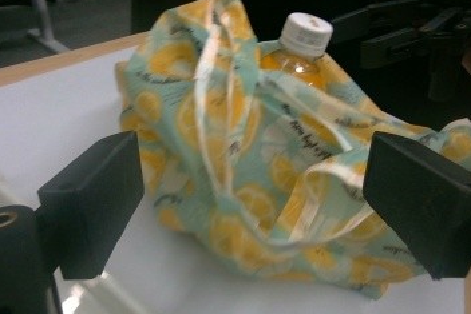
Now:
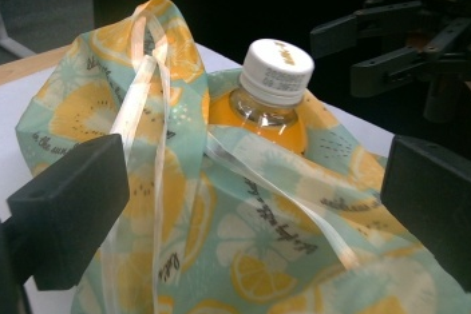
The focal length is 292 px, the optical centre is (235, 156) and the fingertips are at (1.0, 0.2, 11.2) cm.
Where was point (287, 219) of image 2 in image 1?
[310, 131]
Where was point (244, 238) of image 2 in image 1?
[280, 143]
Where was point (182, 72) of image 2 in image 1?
[241, 34]
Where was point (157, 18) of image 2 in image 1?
[220, 0]
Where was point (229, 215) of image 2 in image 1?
[271, 125]
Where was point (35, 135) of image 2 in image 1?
[138, 73]
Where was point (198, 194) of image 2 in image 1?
[252, 107]
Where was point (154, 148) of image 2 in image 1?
[226, 75]
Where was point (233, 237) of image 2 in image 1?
[272, 142]
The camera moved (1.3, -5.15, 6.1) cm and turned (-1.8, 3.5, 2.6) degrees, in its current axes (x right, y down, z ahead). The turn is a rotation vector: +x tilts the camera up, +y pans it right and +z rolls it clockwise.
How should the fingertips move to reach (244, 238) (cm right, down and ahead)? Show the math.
In image 1: (280, 143)
Lens distortion: small
With the camera's turn undone = (280, 143) rotated by (1.8, -3.5, -2.6) degrees = (261, 132)
Disparity in y = 132 - 238 = -106 px
Pixels from centre = 132 - 156 = -24 px
Depth = (focal length * move down - pixels from centre * move ahead) / disparity = (292 * (-5.15) - (-24) * 6.1) / (-106) = (-1503.8 - (-146.4)) / (-106) = -1357.4 / (-106) = 12.8 cm
Right of the camera = (x - centre x) * depth / focal length = (244 - 235) * 12.8 / 292 = 0.4 cm
Down from the camera = (y - centre y) * depth / focal length = (238 - 156) * 12.8 / 292 = 3.6 cm
From the fingertips = (right, down, depth) - fingertips = (0.4, 3.6, 12.8) - (1.0, 0.2, 11.2) = (-0.6, 3.4, 1.6) cm
Is that point where the fingertips would close? no
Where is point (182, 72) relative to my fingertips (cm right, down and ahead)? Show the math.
In image 1: (241, 34)
Lens distortion: small
With the camera's turn undone = (241, 34) rotated by (1.8, -3.5, -2.6) degrees = (217, 23)
Disparity in y = 23 - 72 = -49 px
Pixels from centre = 23 - 156 = -133 px
Depth = (focal length * move down - pixels from centre * move ahead) / disparity = (292 * (-5.15) - (-133) * 6.1) / (-49) = (-1503.8 - (-811.3)) / (-49) = -692.5 / (-49) = 14.1 cm
Right of the camera = (x - centre x) * depth / focal length = (182 - 235) * 14.1 / 292 = -2.6 cm
Down from the camera = (y - centre y) * depth / focal length = (72 - 156) * 14.1 / 292 = -4.1 cm
From the fingertips = (right, down, depth) - fingertips = (-2.6, -4.1, 14.1) - (1.0, 0.2, 11.2) = (-3.6, -4.3, 2.9) cm
Is that point where the fingertips would close? no
